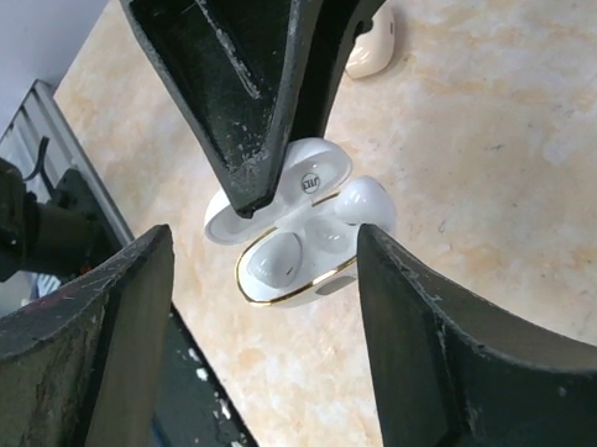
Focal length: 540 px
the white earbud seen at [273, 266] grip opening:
1.4 cm
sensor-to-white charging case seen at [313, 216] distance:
16.7 cm
